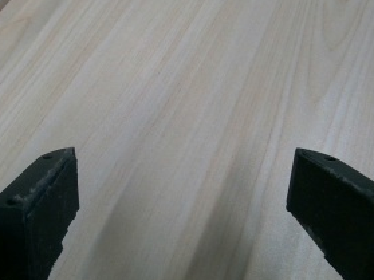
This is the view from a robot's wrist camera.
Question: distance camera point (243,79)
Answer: 16.0 cm.

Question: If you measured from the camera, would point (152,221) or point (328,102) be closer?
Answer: Point (152,221).

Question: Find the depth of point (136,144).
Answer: 13.8 cm.

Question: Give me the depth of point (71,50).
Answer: 15.8 cm.

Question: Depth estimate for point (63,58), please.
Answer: 15.5 cm.

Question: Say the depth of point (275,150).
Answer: 14.4 cm.

